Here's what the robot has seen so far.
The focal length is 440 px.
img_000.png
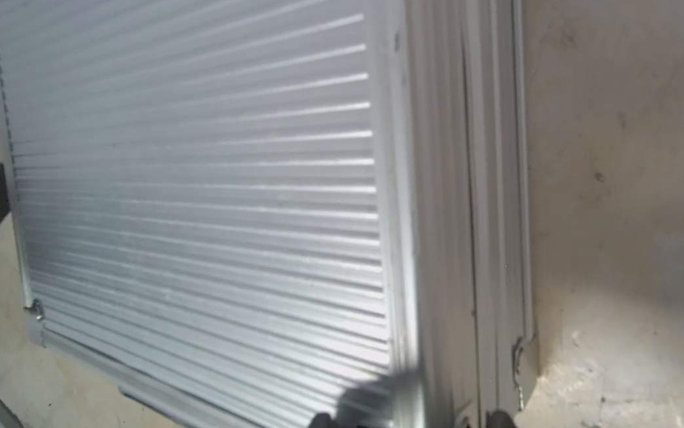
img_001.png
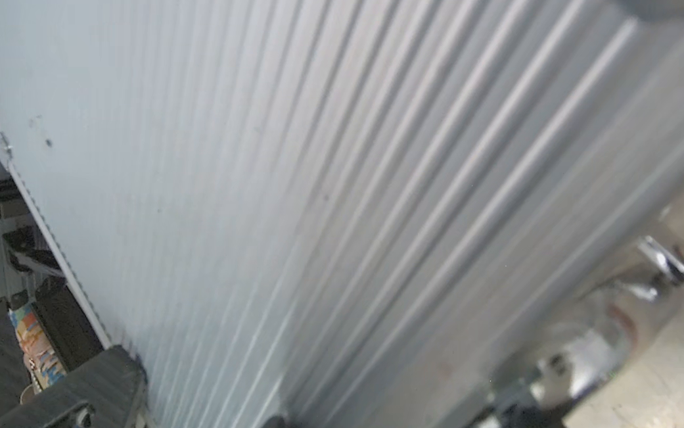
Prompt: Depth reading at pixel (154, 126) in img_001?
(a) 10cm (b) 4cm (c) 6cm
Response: (a) 10cm

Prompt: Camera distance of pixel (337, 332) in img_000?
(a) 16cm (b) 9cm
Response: (b) 9cm

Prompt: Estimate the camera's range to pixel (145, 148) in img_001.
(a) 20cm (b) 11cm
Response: (b) 11cm

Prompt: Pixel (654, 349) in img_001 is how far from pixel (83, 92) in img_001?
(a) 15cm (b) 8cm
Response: (a) 15cm

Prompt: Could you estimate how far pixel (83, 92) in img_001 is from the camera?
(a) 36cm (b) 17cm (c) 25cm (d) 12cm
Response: (d) 12cm

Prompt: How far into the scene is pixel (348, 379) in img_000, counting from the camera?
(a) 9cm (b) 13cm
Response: (a) 9cm

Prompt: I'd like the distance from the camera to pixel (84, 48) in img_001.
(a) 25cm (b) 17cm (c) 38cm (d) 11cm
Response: (d) 11cm

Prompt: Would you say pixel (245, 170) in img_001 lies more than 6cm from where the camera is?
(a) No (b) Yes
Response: (b) Yes

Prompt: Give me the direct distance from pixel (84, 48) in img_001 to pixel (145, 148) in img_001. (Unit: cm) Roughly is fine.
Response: 3cm

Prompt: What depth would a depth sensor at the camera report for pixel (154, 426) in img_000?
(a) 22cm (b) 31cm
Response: (b) 31cm

